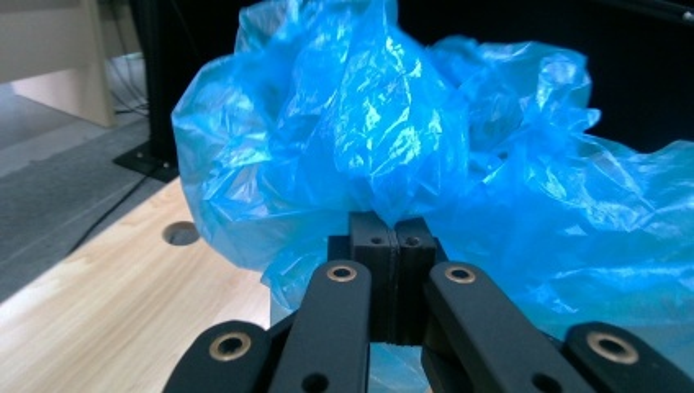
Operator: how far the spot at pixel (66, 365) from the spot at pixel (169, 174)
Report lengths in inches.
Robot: About 56.9 inches apart.
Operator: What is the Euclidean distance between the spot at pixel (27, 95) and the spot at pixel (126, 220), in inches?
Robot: About 81.1 inches, straight-line.
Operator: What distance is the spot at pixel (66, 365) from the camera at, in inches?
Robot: Roughly 13.1 inches from the viewpoint.
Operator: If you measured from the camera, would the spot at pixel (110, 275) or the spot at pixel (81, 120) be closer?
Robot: It's the spot at pixel (110, 275).
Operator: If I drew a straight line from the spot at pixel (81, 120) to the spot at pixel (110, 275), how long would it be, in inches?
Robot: It comes to 73.0 inches.
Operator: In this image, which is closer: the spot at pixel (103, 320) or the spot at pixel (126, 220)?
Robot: It looks like the spot at pixel (103, 320) is nearer.
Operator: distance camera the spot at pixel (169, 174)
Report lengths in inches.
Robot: It's 64.5 inches away.
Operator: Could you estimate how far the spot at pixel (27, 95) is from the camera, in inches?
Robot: I'd say 74.1 inches.
